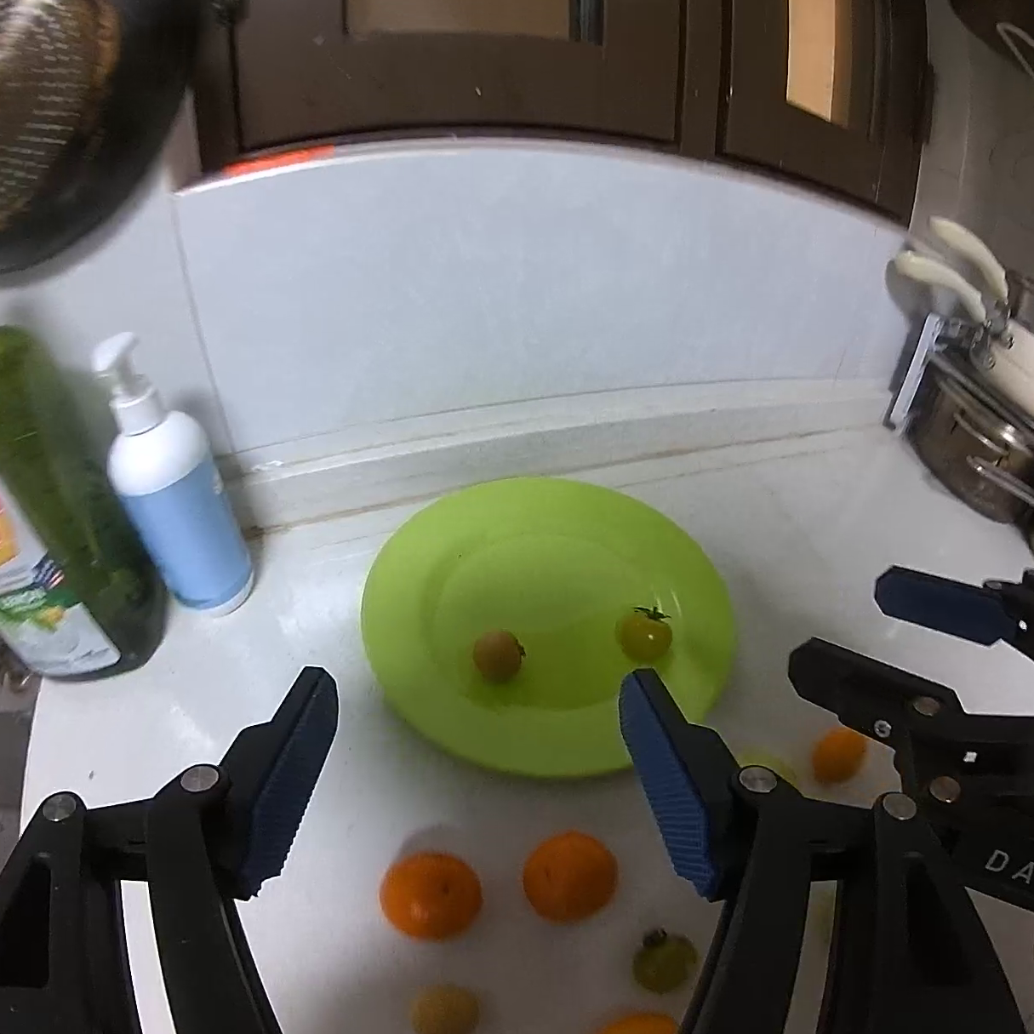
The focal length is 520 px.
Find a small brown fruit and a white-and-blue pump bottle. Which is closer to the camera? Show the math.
Small brown fruit: pixel (498, 654), depth ≈ 26.7 cm
White-and-blue pump bottle: pixel (179, 493), depth ≈ 24.2 cm
Compare the depths: 24.2 < 26.7
Closer: white-and-blue pump bottle
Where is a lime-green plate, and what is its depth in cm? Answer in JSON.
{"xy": [570, 735], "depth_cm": 24.7}
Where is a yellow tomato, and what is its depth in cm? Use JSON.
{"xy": [644, 633], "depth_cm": 27.1}
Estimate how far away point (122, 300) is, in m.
0.237
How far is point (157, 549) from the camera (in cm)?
26.0
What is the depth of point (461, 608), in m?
0.314
